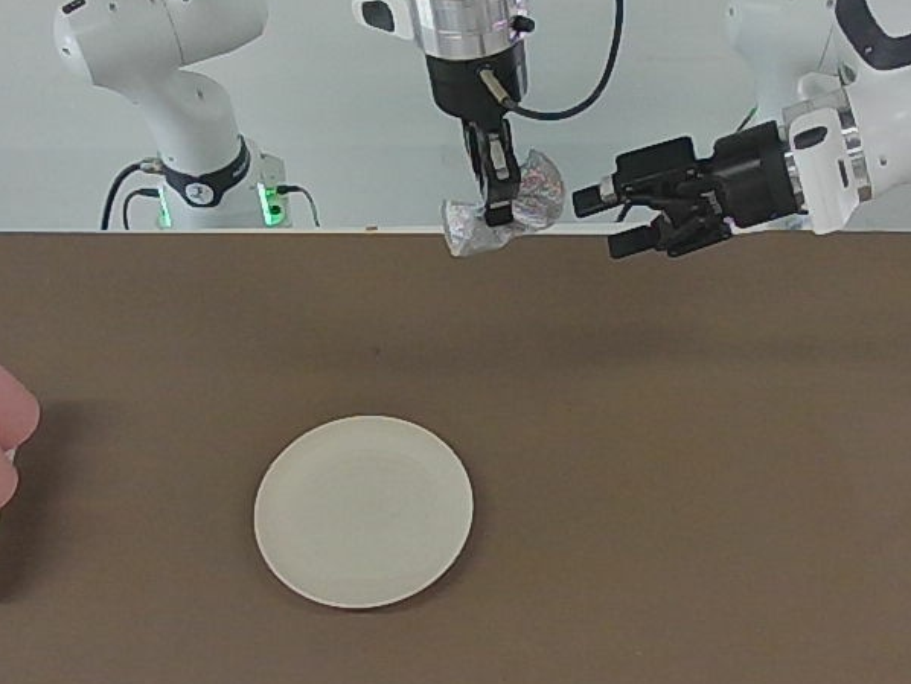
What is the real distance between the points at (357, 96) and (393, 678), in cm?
125.6
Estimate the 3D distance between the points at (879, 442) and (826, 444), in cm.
6.1
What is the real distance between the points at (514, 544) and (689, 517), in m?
0.191
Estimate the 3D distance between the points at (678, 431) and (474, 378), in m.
0.245
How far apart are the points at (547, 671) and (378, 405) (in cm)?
36.5
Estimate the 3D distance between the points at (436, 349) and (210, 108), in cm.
44.0
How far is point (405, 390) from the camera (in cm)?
109.4
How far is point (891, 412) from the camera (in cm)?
108.2
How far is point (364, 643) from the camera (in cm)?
91.5
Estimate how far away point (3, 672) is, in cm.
88.9
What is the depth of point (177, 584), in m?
0.944
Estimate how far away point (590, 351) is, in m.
1.135
